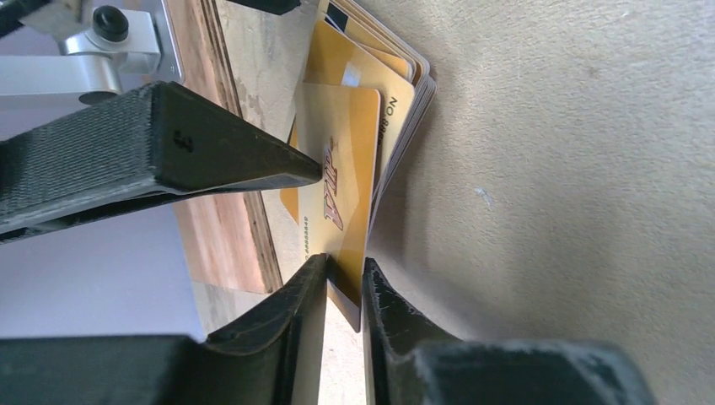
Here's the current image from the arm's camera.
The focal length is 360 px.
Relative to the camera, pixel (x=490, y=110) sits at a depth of 11 centimeters.
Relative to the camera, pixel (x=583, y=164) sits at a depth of 9 centimeters.
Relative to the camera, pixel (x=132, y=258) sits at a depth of 44 centimeters.
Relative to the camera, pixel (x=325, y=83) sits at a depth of 13 centimeters.
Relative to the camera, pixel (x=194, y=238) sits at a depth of 36 centimeters.
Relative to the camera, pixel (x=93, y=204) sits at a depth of 8 centimeters.
